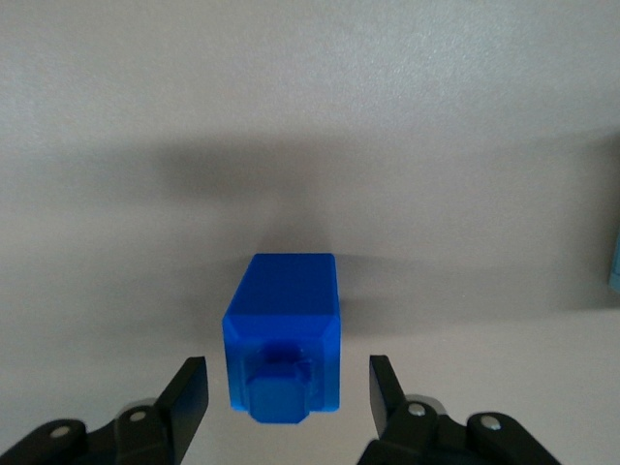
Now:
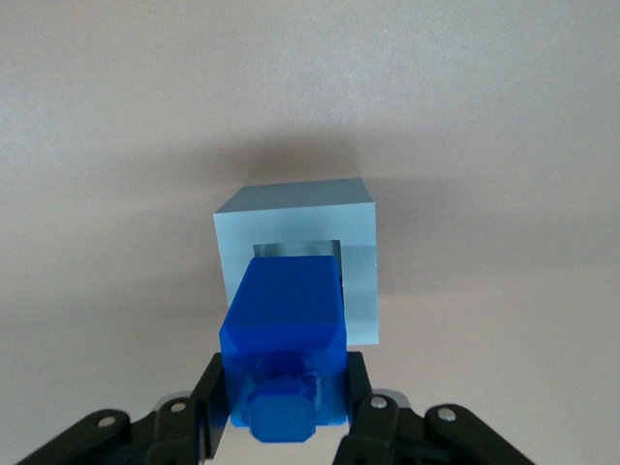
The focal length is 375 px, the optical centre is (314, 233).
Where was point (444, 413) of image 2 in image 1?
on the gripper
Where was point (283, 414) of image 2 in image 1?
moved
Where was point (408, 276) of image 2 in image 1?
out of view
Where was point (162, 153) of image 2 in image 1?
[529, 66]
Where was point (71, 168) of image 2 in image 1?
[376, 84]
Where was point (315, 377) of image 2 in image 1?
moved
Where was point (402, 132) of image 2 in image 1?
out of view
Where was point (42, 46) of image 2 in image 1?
out of view
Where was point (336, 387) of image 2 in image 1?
moved
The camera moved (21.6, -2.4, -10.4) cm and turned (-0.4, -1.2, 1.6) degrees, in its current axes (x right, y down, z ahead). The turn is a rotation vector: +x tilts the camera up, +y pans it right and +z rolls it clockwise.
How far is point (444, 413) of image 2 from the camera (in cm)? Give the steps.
Same point in image 1: it moves with the camera, so can't triangulate
Depth by eye ≈ 9.9 cm
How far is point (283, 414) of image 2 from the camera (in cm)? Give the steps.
Same point in image 1: it moved, so can't triangulate
Depth by eye ≈ 12.2 cm
